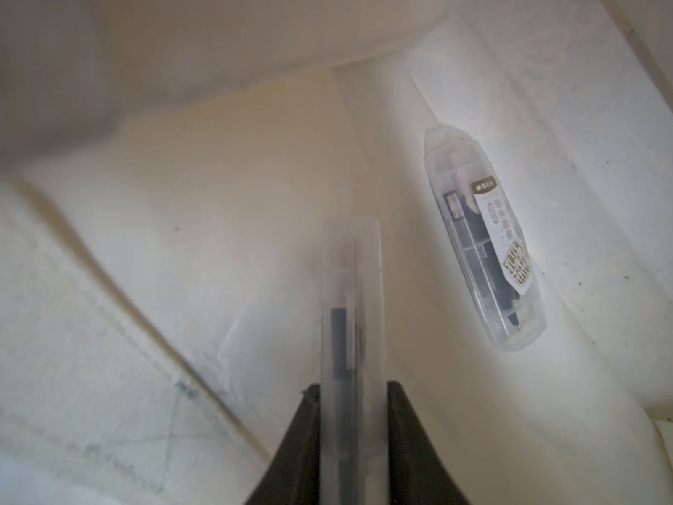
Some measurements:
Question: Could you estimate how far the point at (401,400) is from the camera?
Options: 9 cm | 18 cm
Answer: 9 cm

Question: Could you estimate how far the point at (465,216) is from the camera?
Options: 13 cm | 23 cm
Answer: 23 cm

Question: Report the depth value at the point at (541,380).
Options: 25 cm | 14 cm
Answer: 25 cm

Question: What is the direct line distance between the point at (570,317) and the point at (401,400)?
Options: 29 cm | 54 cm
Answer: 29 cm

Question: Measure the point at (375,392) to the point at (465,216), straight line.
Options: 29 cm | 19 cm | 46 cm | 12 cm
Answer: 19 cm

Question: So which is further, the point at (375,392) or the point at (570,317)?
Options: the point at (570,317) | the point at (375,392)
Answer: the point at (570,317)

